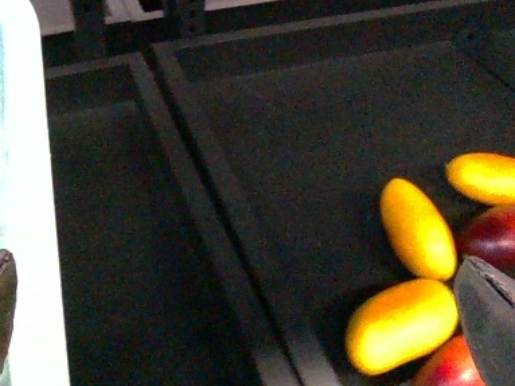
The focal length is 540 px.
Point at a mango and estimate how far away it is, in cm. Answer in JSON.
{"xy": [404, 322], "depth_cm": 45.9}
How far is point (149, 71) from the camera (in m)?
0.780
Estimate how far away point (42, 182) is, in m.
0.223
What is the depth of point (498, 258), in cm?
53.4
